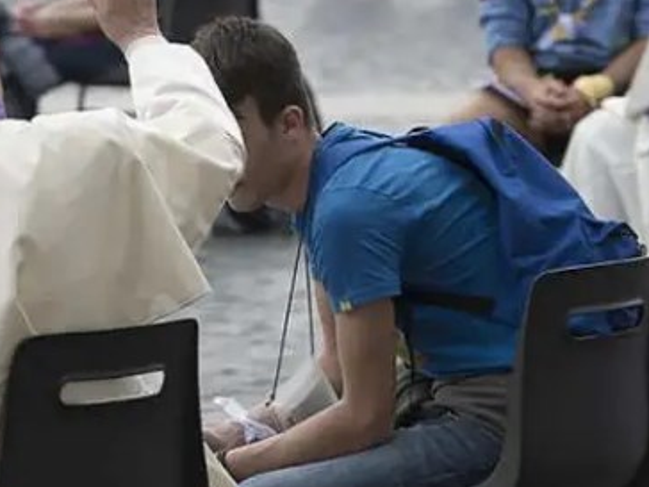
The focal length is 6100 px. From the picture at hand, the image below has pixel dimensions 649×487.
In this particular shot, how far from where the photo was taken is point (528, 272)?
955 centimetres

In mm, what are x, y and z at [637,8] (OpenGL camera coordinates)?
(823, 619, -16038)

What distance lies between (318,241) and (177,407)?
740 mm

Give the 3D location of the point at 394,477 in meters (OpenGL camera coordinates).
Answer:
(0.11, -0.36, -9.49)

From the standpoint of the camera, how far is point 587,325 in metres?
9.47

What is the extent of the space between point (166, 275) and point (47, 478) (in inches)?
15.6

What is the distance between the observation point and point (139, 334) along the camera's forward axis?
857 centimetres

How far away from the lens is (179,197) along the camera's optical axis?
350 inches

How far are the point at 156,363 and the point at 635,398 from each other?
1.14 m

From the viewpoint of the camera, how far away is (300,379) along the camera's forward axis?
10.1 m

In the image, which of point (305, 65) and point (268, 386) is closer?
point (268, 386)

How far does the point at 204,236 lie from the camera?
9.15 m

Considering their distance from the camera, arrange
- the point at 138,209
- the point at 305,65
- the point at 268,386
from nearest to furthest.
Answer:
the point at 138,209
the point at 268,386
the point at 305,65

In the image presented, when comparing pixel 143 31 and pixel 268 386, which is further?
pixel 268 386

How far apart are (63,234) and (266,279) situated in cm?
959

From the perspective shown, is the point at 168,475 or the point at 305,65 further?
the point at 305,65

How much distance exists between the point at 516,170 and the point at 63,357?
1.41m

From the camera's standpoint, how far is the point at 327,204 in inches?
368

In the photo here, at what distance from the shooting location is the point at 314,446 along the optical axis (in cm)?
953

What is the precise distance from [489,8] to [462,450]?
22.0 ft

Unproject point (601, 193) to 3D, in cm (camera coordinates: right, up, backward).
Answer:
(71, 13, -1569)

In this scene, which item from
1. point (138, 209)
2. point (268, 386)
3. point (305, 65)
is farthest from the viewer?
point (305, 65)

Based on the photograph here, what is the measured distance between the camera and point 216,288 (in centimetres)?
1801
